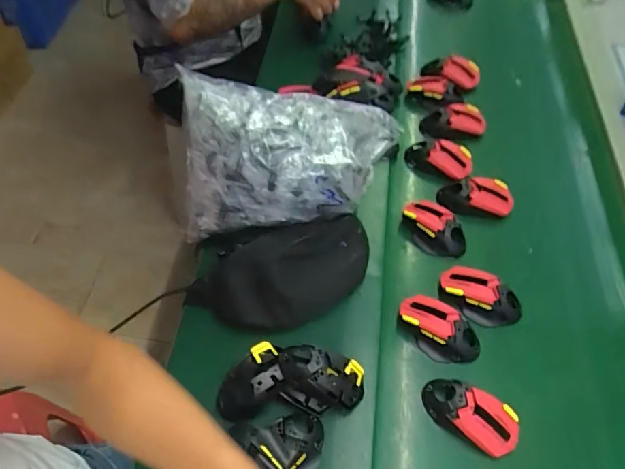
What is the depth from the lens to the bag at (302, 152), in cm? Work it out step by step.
Edge pixels: (184, 141), (399, 141)
True span parallel to the image plane ≈ 34.0 cm
Apparent span = 399 - 184 = 215 px
Focal length ≈ 460 px
Distance from the camera = focal length * true span / apparent span = 460 * 34.0 / 215 = 72.7 cm
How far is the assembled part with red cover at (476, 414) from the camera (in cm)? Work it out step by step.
Edge pixels: (424, 385), (518, 443)
True span parallel to the image plane ≈ 14.1 cm
Apparent span = sqrt((518 - 424)^2 + (443 - 385)^2) = 110 px
Distance from the camera = focal length * true span / apparent span = 460 * 14.1 / 110 = 59.0 cm
